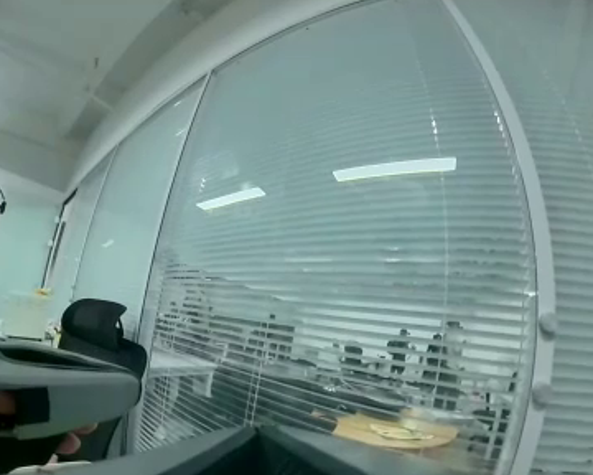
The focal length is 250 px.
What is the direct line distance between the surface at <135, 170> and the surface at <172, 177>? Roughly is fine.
approx 520 millimeters
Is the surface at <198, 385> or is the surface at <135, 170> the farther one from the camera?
It's the surface at <135, 170>.
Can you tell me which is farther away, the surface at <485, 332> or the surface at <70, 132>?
I think the surface at <70, 132>.
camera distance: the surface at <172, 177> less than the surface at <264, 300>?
Nope
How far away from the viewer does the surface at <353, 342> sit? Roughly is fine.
The camera is 444 millimeters from the surface at <353, 342>.
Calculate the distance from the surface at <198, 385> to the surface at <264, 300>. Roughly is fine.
I get 321 millimeters.
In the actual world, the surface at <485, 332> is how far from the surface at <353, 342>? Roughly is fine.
roughly 233 millimeters
